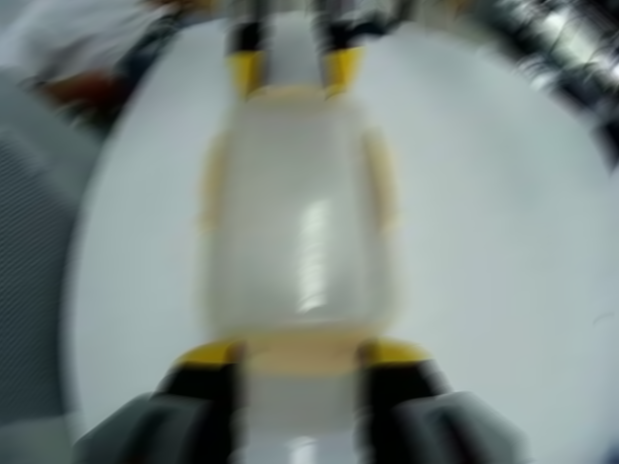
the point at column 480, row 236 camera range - 16.1 cm
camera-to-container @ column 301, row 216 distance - 14.5 cm
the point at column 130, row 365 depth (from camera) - 11.7 cm
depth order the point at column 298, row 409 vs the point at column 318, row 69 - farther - the point at column 318, row 69
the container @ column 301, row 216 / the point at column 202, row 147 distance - 10.3 cm
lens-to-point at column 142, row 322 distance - 12.9 cm
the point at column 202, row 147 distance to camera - 17.6 cm
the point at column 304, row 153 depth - 16.1 cm
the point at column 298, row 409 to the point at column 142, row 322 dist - 11.2 cm
